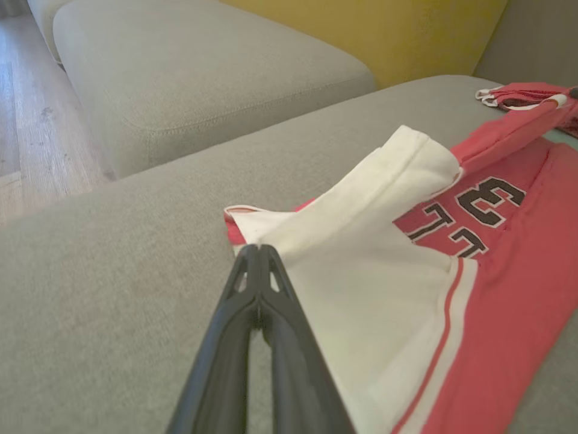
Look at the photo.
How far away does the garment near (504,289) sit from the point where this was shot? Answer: 21 cm
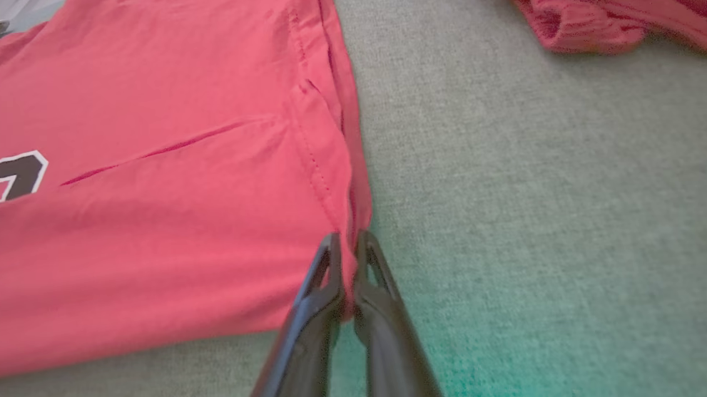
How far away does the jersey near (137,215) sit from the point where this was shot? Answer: 13 cm
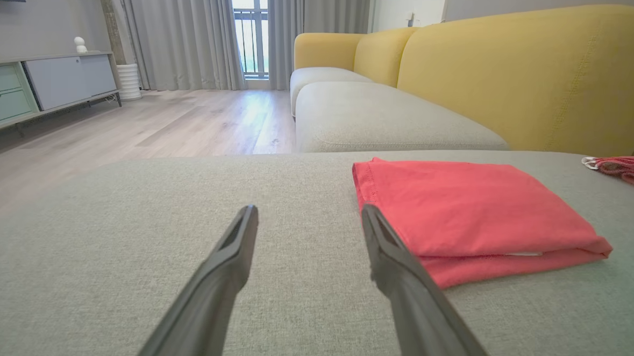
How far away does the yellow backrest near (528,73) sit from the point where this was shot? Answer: 71 cm
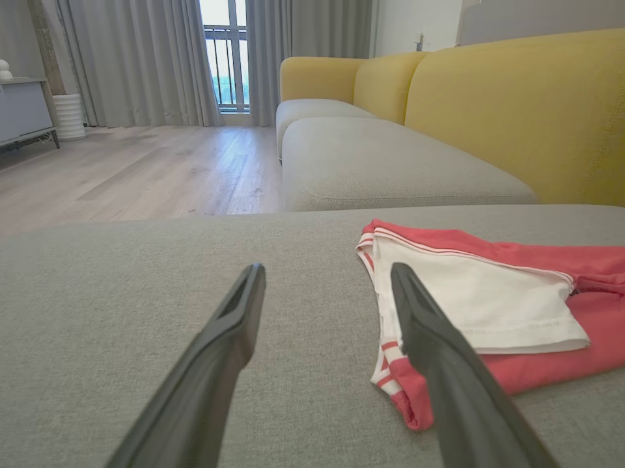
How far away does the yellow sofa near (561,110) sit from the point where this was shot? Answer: 67 cm
